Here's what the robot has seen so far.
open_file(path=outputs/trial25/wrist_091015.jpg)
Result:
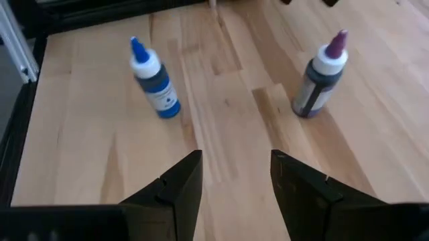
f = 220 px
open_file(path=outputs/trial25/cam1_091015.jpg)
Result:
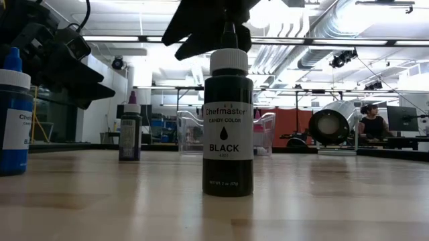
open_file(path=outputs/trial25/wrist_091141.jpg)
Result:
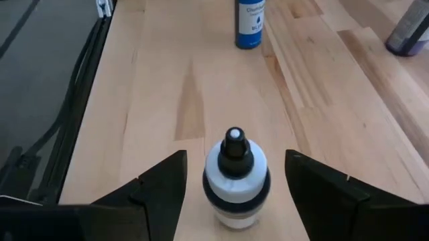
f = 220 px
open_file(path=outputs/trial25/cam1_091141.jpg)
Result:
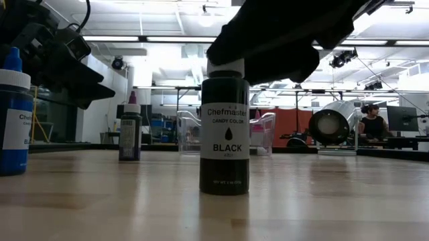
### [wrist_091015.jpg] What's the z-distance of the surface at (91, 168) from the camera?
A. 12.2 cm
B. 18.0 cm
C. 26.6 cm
C

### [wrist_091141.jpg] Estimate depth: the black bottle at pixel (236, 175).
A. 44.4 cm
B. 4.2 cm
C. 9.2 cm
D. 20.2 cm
C

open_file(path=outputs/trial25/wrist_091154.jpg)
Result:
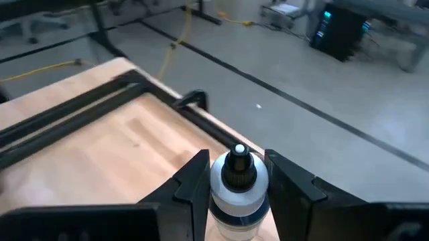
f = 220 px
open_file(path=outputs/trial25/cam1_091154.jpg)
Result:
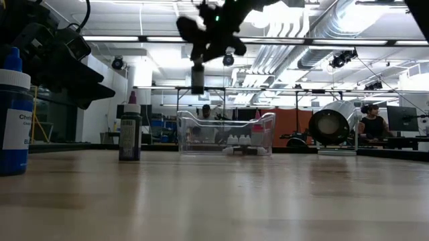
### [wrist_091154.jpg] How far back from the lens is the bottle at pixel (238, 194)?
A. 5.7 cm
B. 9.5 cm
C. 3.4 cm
B

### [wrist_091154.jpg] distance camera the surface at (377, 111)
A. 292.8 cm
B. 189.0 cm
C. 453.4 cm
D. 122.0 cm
B

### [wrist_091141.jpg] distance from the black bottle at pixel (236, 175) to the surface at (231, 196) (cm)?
1.0 cm

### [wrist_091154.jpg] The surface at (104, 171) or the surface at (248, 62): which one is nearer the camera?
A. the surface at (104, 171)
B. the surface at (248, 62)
A

